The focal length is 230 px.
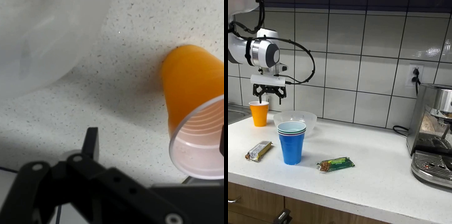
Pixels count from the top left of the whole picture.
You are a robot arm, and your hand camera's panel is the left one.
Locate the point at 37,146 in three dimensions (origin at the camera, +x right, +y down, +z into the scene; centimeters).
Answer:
(-11.1, 5.2, 34.2)

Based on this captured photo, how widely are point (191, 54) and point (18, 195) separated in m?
0.20

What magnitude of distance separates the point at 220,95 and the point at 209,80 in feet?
0.08

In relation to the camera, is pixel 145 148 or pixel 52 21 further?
pixel 145 148

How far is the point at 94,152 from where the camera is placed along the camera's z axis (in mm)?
129

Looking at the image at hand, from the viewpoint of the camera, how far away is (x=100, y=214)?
0.334 ft

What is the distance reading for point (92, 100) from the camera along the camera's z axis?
291mm

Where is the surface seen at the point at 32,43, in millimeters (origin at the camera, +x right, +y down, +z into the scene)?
(-73, -63, 212)

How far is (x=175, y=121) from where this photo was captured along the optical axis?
0.577ft

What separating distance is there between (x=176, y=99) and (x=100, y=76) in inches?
4.31

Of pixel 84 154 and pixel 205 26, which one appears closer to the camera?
pixel 84 154

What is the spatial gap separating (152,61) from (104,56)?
0.05 m

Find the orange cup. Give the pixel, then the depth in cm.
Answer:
(190,74), 19.6 cm

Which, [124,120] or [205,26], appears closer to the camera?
[205,26]

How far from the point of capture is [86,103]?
29.4 cm

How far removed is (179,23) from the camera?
0.23 metres

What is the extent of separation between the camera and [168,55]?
0.25 m

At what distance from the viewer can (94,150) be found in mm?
129
